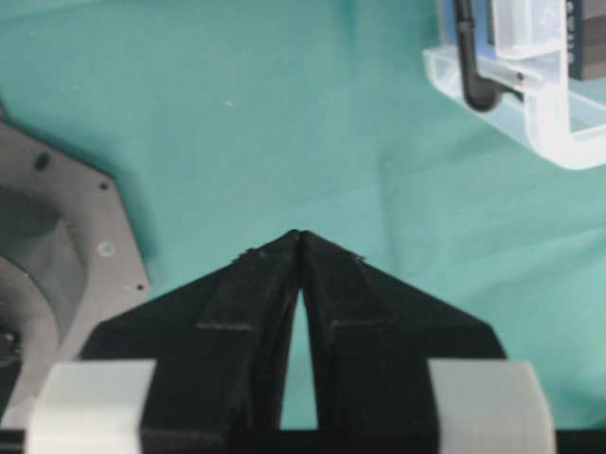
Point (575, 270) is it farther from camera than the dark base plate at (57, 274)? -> Yes.
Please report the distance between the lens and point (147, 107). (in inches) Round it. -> Roughly 16 inches from the viewpoint.
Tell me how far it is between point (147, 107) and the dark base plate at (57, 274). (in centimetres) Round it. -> Approximately 13 centimetres.
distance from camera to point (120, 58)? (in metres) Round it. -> Roughly 0.38 metres from the viewpoint.
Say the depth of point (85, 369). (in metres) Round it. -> Close to 0.08 metres.
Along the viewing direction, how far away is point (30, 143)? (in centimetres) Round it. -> It's about 38 centimetres away.
